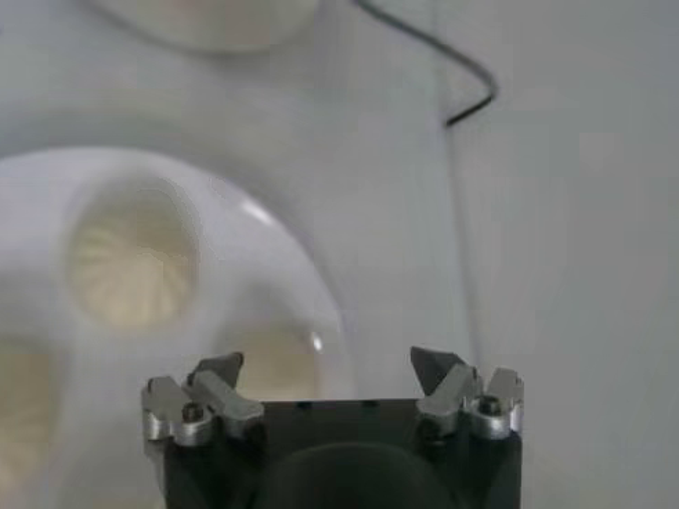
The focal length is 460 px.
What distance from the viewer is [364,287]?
1.384 feet

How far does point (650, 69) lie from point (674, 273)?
16.8 centimetres

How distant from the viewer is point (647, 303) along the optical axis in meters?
0.383

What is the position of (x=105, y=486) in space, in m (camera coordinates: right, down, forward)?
(-0.140, 0.139, 0.262)

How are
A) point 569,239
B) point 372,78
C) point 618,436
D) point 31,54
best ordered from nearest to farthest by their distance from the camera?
point 31,54, point 618,436, point 569,239, point 372,78

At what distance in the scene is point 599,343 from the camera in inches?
16.25

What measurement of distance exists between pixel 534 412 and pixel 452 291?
0.466 feet

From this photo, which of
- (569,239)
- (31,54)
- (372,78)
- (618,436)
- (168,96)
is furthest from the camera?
(372,78)

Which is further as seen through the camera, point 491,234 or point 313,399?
point 491,234

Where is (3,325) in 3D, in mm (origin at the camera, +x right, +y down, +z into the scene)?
(-192, 41, 248)

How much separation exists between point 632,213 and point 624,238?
0.022 metres

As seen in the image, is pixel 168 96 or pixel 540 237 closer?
pixel 168 96

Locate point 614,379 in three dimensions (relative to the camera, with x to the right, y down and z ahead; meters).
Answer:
(0.237, 0.108, 0.400)

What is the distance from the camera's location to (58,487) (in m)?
0.248

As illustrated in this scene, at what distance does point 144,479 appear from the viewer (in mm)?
275

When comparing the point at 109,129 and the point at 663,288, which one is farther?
the point at 663,288

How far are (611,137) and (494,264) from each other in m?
0.166

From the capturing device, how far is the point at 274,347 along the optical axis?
1.135ft

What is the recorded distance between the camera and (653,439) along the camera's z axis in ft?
1.230

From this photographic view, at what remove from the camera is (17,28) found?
0.294 m

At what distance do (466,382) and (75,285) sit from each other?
0.232 meters

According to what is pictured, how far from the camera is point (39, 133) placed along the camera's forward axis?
0.942 ft

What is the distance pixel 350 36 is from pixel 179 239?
32.4 centimetres
